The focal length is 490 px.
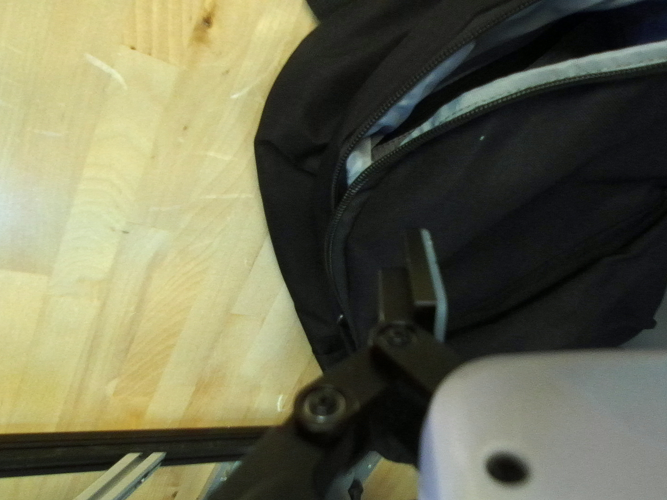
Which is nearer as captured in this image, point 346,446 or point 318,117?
point 346,446

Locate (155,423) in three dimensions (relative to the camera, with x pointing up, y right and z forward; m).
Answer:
(-0.136, -0.138, 0.394)

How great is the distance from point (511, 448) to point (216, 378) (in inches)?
13.69

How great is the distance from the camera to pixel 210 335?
36.4 centimetres

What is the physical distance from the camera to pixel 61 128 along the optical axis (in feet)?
0.83

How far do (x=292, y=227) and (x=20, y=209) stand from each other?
0.484 ft

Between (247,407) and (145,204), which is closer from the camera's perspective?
(145,204)

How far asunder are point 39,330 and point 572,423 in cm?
32.5

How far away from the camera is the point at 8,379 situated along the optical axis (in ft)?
1.07

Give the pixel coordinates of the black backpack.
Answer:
(533, 185)

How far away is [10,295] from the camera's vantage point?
294mm

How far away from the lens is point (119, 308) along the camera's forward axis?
32.4 cm

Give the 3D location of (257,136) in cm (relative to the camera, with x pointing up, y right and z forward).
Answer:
(6.3, -4.2, 27.3)

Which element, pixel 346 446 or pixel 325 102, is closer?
pixel 346 446

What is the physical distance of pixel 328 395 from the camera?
101 millimetres

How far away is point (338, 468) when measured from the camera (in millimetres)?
97

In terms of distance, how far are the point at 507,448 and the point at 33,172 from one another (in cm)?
27.1

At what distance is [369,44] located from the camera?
10.14 inches
